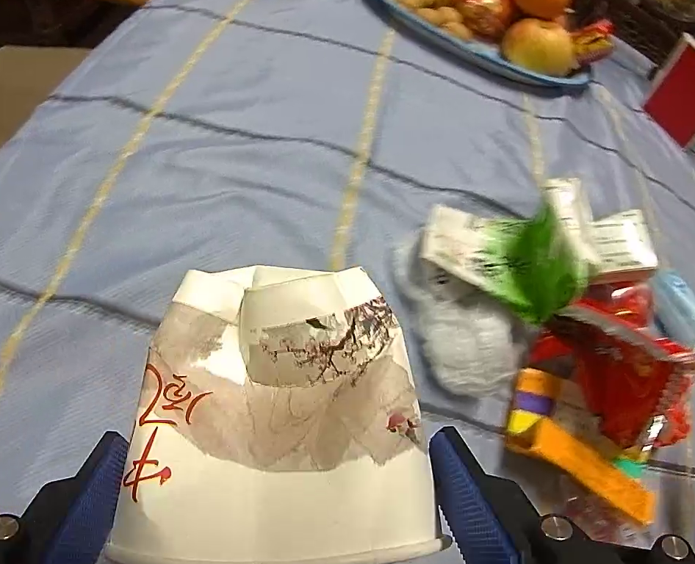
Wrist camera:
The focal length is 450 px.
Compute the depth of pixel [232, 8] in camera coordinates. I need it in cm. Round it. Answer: About 40 cm.
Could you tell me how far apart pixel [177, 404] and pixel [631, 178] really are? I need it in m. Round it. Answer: About 0.49 m.
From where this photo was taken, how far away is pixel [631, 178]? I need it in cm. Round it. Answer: About 41 cm.
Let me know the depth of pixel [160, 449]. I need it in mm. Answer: About 97 mm.
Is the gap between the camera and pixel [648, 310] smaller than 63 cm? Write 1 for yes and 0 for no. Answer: 1
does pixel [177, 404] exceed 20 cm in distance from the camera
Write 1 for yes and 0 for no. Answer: 0
